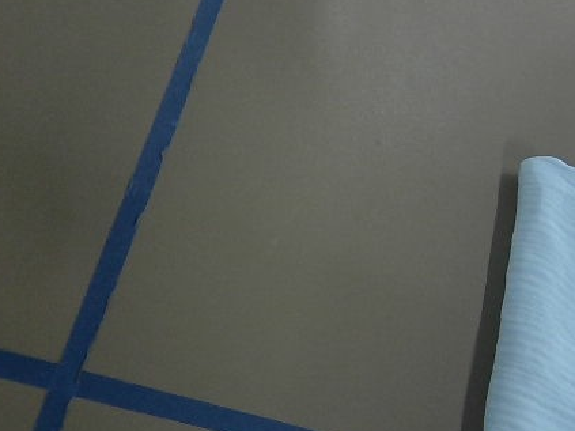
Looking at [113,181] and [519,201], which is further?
[519,201]

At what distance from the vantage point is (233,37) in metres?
0.306

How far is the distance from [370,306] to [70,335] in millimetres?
136

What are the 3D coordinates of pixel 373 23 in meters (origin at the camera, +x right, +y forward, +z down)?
(0.047, 0.342, -0.105)

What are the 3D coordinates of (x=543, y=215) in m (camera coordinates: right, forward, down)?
(0.150, 0.363, 0.000)

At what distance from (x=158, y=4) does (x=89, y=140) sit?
0.243 feet

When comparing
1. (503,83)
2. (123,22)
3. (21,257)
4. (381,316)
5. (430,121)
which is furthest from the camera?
(503,83)

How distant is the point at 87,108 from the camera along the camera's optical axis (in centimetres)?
27.2

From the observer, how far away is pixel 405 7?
35.3 cm

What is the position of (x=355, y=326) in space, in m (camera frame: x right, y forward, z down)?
(0.033, 0.303, 0.053)

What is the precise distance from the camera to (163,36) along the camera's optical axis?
11.47 inches

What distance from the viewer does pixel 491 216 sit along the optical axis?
0.350m

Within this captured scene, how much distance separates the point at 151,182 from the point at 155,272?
3.9 centimetres

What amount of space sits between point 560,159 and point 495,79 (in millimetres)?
66

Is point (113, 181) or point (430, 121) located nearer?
point (113, 181)

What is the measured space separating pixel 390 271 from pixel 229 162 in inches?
3.85

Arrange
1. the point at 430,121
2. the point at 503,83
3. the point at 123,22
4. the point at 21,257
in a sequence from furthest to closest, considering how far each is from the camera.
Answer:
the point at 503,83, the point at 430,121, the point at 123,22, the point at 21,257

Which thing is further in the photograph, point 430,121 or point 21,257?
point 430,121

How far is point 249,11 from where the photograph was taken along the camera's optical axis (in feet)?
1.024

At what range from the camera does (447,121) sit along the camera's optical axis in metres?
0.350

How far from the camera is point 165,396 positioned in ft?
0.861

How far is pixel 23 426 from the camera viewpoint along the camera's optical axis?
0.241 meters

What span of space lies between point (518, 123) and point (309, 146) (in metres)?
0.145
